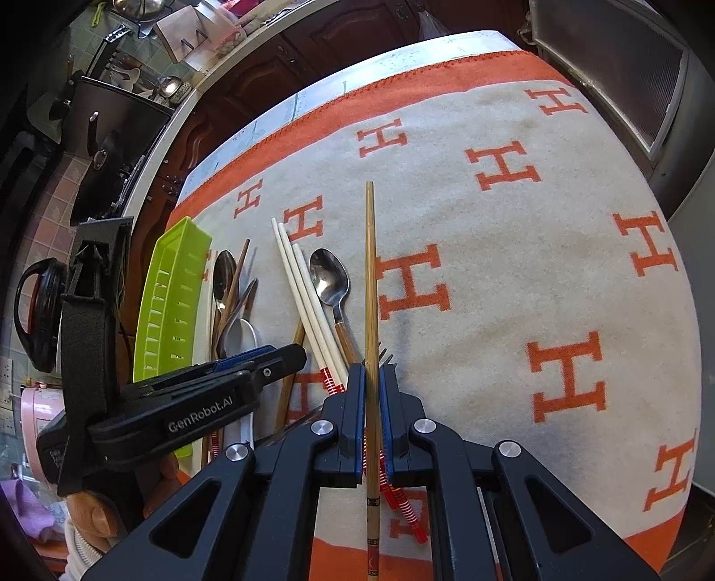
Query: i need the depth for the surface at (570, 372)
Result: Close to 0.118 m.
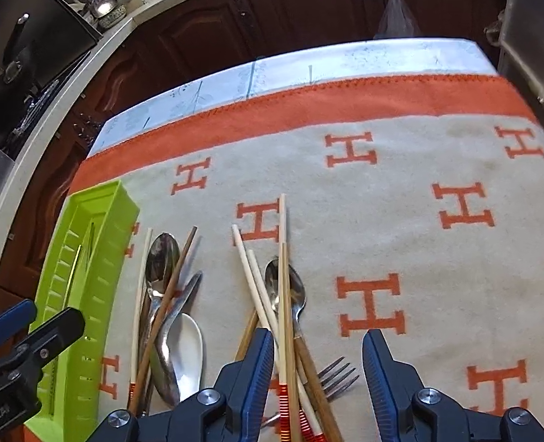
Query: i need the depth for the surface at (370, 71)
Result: Close to 0.342 m.
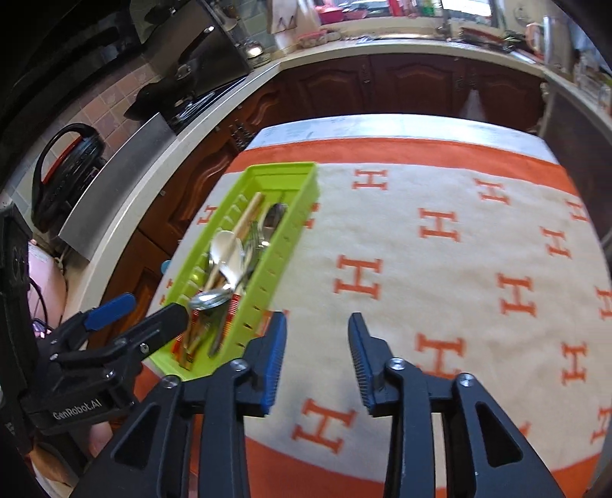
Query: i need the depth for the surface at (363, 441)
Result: Close to 0.155 m.
